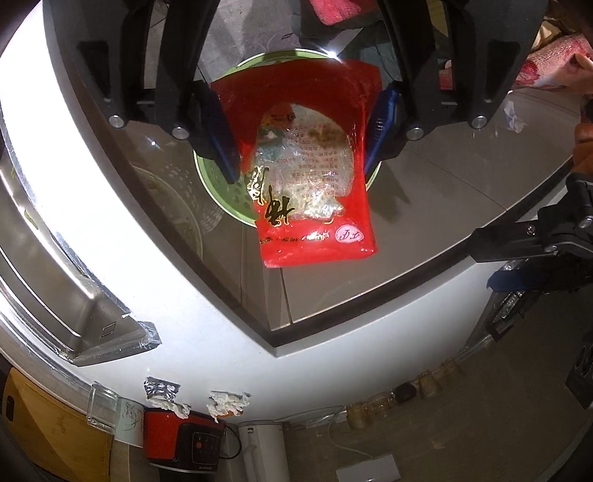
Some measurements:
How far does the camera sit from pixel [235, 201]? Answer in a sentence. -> The estimated depth of pixel [235, 201] from the camera is 0.337 metres.
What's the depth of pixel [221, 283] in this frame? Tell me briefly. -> The image puts pixel [221, 283] at a depth of 0.261 metres.
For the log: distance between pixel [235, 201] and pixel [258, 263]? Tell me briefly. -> Between pixel [235, 201] and pixel [258, 263], the distance is 0.148 metres.
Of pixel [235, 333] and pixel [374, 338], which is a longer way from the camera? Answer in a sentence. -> Between pixel [235, 333] and pixel [374, 338], the greater distance from the camera belongs to pixel [374, 338].
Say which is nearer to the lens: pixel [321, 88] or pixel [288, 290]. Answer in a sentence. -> Of the two, pixel [321, 88] and pixel [288, 290], the one nearest the camera is pixel [321, 88].
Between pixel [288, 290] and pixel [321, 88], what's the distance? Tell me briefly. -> From pixel [288, 290] to pixel [321, 88] it is 0.336 metres.
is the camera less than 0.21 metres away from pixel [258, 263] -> No.
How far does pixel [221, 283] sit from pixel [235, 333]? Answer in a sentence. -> A string stretched from pixel [235, 333] to pixel [221, 283] would measure 0.061 metres.
